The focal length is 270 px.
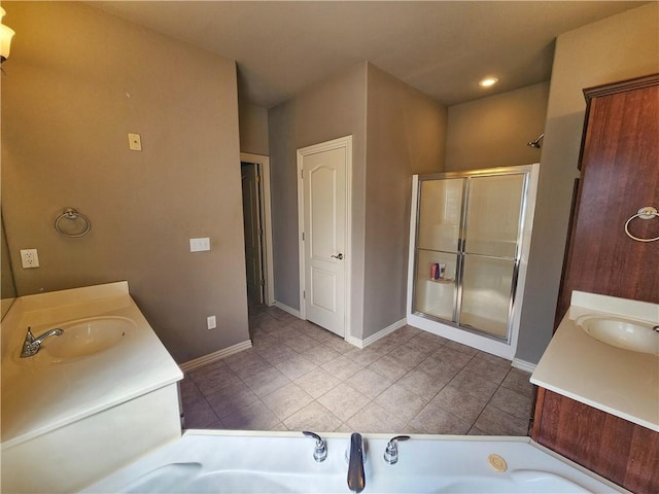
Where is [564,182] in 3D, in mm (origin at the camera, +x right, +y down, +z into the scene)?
(1810, -495, 2061)

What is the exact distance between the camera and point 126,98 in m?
1.86

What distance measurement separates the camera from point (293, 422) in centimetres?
180

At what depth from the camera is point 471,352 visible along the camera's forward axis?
106 inches

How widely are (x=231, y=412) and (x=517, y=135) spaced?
380 centimetres

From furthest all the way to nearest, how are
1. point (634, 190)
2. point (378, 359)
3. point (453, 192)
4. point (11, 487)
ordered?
point (453, 192), point (378, 359), point (634, 190), point (11, 487)

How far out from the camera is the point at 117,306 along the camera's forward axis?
5.77 feet

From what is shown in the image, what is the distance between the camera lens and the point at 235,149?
2396mm

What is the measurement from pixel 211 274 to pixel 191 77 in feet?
5.29

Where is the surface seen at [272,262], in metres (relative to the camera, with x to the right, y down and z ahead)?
(-0.82, 0.23, 3.84)

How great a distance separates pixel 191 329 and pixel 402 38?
2.91 meters

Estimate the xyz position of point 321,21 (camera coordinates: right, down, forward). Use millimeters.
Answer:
(-53, -1540, 1825)

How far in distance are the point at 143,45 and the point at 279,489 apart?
2713 mm

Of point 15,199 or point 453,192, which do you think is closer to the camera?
point 15,199

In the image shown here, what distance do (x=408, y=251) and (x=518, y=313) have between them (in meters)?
1.22

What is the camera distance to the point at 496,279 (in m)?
2.91

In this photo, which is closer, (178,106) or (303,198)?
(178,106)

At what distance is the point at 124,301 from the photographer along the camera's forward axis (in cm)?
183

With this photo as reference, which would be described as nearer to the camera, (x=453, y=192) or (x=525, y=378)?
(x=525, y=378)

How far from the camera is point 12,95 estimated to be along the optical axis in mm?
1516

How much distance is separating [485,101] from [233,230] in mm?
3190

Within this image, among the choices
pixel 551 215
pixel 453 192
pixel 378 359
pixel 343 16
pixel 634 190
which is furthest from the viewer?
pixel 453 192

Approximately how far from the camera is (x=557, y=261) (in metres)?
2.16
